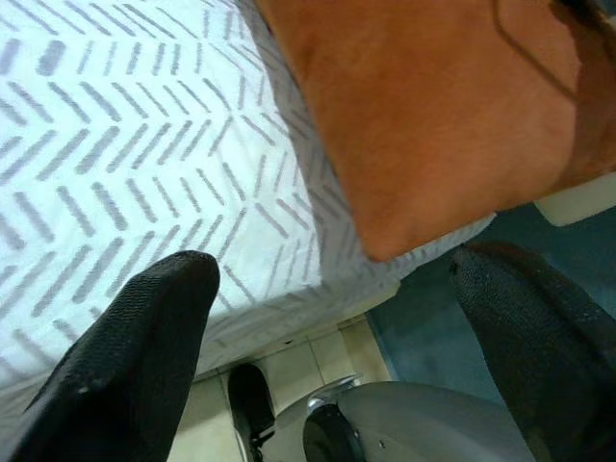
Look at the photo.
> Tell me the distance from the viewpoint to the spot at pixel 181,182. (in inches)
The camera is 9.8 in from the spot at pixel 181,182.
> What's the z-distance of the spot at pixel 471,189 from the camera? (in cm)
Around 25.6 cm.
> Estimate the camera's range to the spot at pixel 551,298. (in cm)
Depth: 7.0 cm.
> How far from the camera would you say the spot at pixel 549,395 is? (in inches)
2.6 in or so.
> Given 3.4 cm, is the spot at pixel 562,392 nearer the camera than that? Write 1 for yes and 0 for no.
0
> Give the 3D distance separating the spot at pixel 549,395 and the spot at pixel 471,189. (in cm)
It's about 20.7 cm.
